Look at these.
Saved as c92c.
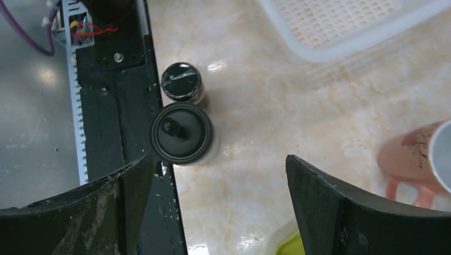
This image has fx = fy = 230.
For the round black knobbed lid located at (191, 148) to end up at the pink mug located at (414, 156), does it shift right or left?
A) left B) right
B) right
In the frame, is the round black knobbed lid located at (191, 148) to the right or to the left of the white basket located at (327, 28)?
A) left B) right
A) left
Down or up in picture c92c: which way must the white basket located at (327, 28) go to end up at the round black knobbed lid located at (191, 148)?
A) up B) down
B) down
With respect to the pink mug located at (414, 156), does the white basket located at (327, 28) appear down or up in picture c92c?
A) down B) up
B) up
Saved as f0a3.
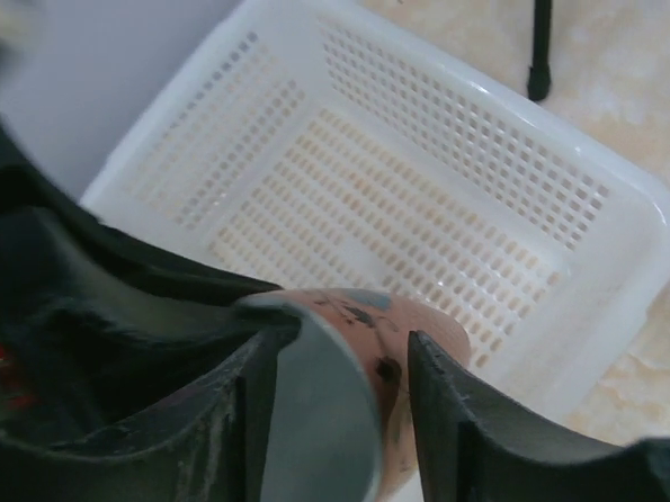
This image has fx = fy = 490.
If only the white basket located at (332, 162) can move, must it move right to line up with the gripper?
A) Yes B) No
A) Yes
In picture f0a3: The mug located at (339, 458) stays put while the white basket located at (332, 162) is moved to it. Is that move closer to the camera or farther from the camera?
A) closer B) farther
A) closer
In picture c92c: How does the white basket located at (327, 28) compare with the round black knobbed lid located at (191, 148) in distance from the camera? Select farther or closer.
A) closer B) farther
B) farther
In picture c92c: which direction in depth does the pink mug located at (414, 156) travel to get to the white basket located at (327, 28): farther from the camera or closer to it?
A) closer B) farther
B) farther
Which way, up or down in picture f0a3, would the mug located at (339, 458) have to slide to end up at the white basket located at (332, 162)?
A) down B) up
B) up
